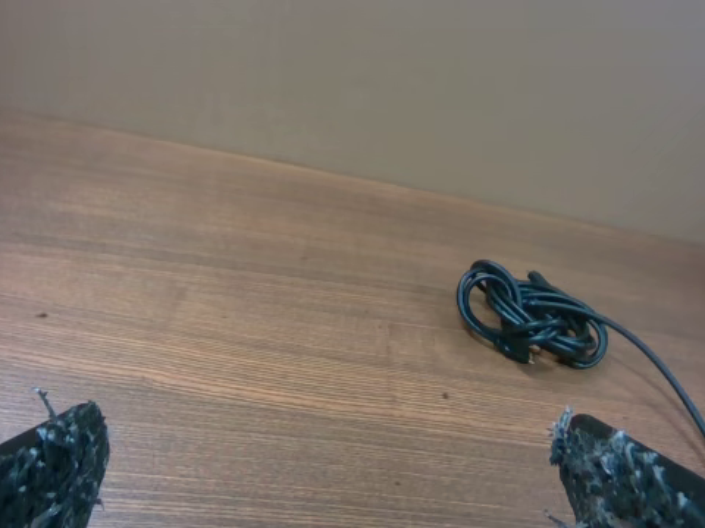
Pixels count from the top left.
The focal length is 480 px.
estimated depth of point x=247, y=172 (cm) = 56.5
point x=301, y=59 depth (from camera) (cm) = 54.8
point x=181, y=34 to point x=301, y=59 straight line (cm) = 13.8
